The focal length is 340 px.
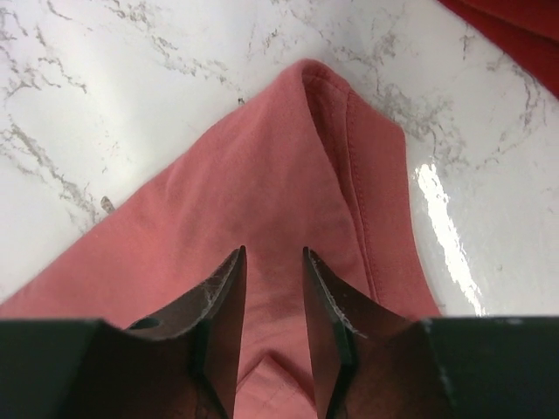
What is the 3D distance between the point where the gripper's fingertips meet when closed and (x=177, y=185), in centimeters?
5.6

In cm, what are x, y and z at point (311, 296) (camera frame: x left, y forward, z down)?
(-1.1, 10.7, 2.7)

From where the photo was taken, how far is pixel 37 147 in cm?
18.8

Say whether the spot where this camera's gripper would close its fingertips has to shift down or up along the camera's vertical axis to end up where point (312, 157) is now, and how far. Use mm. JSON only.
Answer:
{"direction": "up", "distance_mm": 41}

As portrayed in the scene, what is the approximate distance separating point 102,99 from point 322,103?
113mm

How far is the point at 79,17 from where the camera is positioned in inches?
6.39

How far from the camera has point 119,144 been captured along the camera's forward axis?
17.3 cm

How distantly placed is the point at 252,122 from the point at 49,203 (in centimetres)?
13.8

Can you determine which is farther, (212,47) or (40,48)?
(40,48)

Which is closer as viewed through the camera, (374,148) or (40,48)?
(374,148)

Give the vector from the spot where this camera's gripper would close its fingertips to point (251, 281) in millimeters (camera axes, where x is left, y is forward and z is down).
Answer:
(10, 9, 12)

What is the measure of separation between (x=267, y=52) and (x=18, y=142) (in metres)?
0.152

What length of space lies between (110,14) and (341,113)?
0.119 m

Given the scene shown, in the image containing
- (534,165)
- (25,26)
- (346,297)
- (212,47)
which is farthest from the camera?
(25,26)

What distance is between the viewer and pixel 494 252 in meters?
0.137

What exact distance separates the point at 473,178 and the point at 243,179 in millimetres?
92

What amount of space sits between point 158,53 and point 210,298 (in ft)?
0.395

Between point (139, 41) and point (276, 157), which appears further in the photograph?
point (139, 41)

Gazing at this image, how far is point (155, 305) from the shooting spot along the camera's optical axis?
0.182 meters

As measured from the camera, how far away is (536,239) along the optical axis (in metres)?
0.132

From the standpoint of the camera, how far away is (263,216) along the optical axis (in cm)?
14.6

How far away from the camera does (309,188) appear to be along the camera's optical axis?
0.138 metres

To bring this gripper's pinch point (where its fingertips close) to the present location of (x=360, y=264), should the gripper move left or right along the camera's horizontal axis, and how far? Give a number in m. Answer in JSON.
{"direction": "right", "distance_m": 0.036}

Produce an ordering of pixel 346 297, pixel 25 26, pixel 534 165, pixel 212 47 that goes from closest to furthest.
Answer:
pixel 346 297 < pixel 534 165 < pixel 212 47 < pixel 25 26

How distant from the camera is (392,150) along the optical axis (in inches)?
5.27

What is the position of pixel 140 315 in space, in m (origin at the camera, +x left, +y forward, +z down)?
(0.076, 0.188, 0.058)

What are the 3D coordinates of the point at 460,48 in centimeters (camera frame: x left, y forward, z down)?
(-6.7, 12.4, -5.9)
